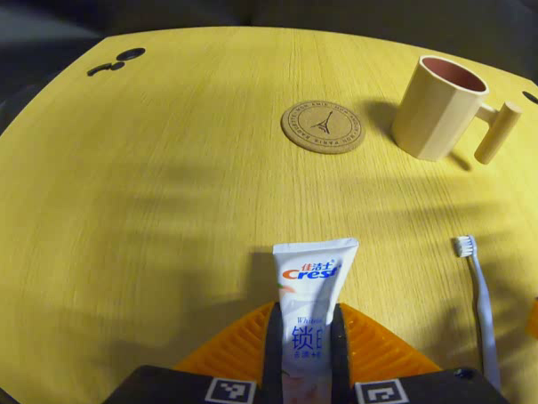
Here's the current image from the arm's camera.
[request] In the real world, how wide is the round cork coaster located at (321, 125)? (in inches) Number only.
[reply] 3.5
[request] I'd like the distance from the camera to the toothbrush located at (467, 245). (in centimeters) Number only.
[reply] 21.3
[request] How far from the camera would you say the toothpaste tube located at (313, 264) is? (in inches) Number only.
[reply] 4.9
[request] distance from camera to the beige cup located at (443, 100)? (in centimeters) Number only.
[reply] 22.2
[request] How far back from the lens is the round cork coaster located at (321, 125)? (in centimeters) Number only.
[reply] 29.5
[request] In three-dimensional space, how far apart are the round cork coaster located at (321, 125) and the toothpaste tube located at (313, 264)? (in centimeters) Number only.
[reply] 20.4
